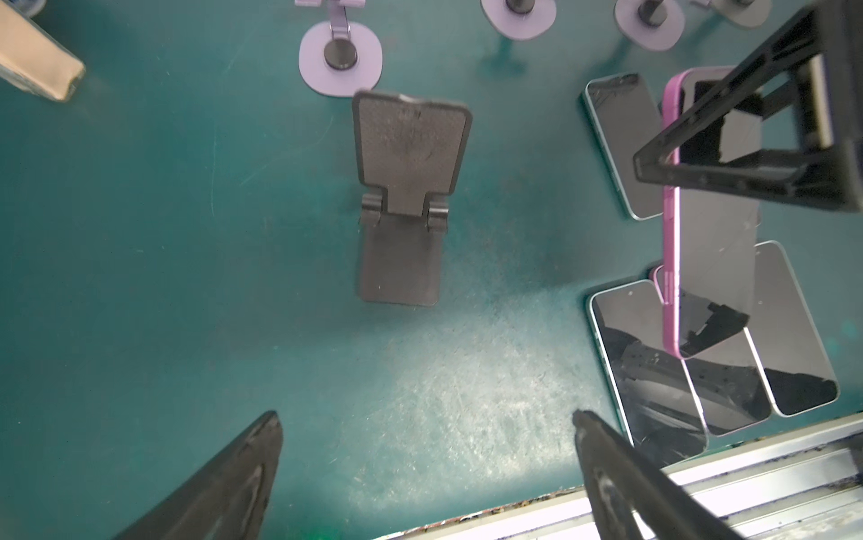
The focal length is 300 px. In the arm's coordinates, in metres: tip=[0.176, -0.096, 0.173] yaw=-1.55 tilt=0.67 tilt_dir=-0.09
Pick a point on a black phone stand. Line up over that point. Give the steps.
Black phone stand: pixel (406, 187)
Going straight down, the gripper lands at: (406, 364)
Gap right in the picture ~ -0.003 m
Gap up in the picture ~ 0.122 m
Picture right, in the arm's axes = (cos(yaw), sin(yaw)) = (cos(-1.55), sin(-1.55)) = (0.021, -1.000)
Picture up, in the arm's axes = (-sin(yaw), cos(yaw)) = (1.000, 0.021)
Move = gap right * picture right + gap up * picture up = -0.003 * (0.021, -1.000) + 0.122 * (1.000, 0.021) = (0.122, 0.006) m
Target = tip + move = (0.176, -0.096) + (0.122, 0.006) = (0.298, -0.090) m
Distance to move = sqrt(0.122**2 + 0.006**2) = 0.122 m
Lined up before the move (within 0.02 m)? 0.122 >= 0.02, so no
